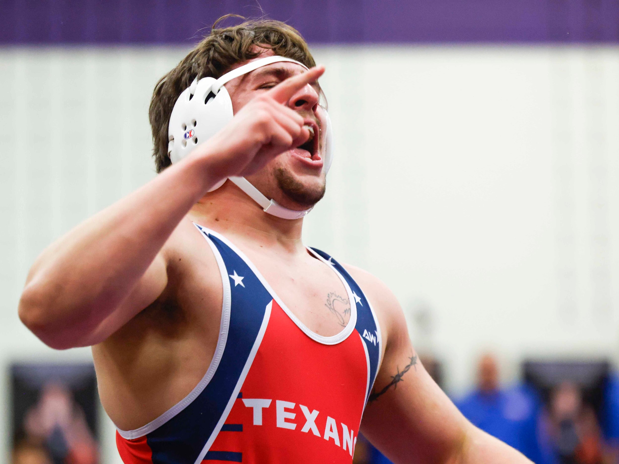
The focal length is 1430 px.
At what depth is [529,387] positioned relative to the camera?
13255 millimetres

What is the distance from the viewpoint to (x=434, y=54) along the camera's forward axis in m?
14.4

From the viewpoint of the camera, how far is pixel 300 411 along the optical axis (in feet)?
10.3

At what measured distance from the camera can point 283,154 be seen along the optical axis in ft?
12.2

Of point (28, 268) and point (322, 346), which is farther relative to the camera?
point (28, 268)

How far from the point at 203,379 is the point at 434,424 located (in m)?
1.16

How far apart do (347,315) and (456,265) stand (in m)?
10.2

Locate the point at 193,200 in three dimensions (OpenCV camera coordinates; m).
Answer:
(-0.20, -0.05, 2.48)

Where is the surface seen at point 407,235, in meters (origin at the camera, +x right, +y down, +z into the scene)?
(0.95, 0.03, 13.87)

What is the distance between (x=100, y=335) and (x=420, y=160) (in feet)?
38.1

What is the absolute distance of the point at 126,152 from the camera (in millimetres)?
13334

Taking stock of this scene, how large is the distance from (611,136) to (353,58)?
264 cm

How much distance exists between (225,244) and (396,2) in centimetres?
1014

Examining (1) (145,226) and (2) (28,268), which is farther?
(2) (28,268)

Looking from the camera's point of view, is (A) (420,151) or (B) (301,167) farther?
(A) (420,151)

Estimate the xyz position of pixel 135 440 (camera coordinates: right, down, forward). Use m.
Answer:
(-0.37, 0.44, 3.04)

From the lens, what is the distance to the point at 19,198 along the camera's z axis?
1322cm

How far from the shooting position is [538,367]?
1339cm

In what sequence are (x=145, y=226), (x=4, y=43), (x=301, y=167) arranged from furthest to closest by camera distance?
(x=4, y=43) → (x=301, y=167) → (x=145, y=226)

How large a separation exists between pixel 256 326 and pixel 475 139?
11121mm

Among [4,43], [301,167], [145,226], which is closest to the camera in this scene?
[145,226]

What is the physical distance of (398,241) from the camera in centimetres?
1386

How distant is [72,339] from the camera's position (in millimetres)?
2451
